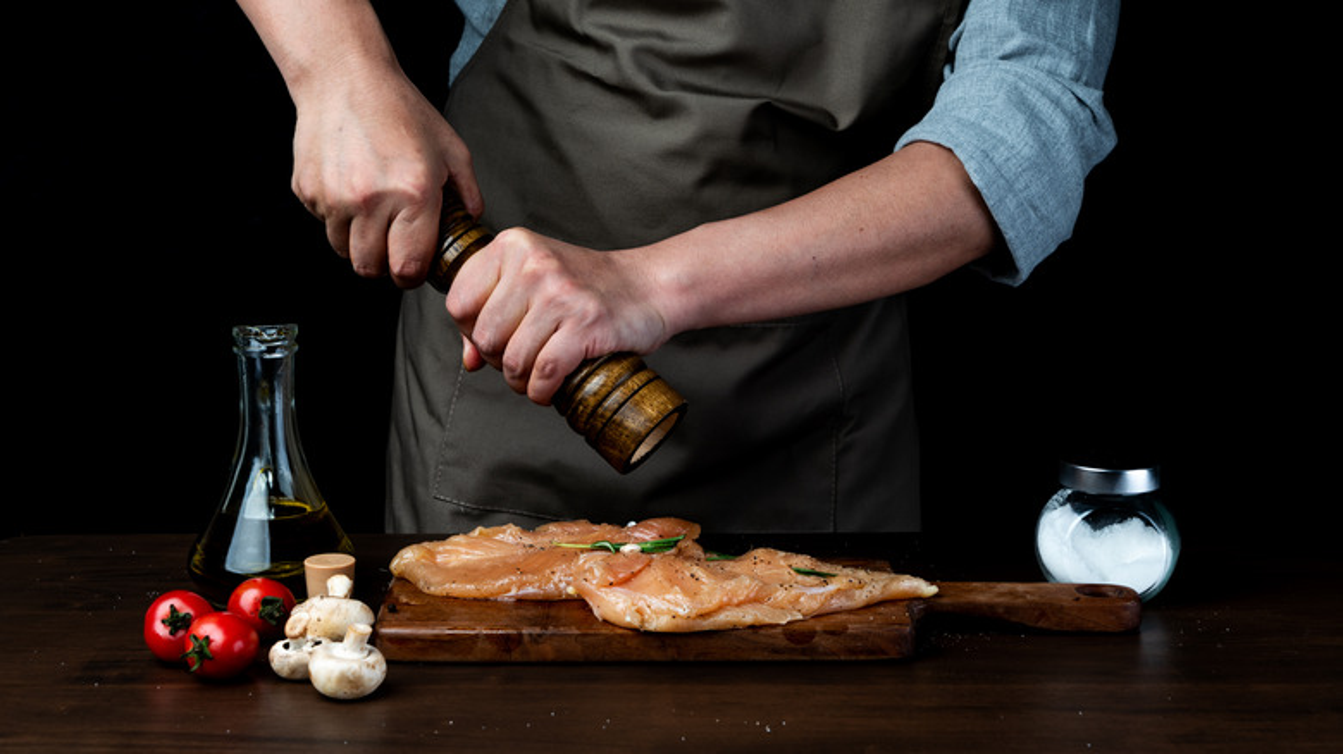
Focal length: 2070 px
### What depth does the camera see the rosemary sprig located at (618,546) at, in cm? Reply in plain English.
Along the camera's viewing axis, the rosemary sprig located at (618,546) is 126.0 cm out.

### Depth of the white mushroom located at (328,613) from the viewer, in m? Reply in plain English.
The white mushroom located at (328,613) has a depth from the camera of 1.135 m.

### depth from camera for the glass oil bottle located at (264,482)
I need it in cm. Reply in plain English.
The glass oil bottle located at (264,482) has a depth from the camera of 122.0 cm.

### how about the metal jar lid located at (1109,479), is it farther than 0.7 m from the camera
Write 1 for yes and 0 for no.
1

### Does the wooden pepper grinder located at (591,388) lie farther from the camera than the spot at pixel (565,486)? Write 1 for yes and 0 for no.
0

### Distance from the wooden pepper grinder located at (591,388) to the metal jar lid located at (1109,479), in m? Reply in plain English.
The segment joining the metal jar lid located at (1109,479) and the wooden pepper grinder located at (591,388) has a length of 0.310 m.

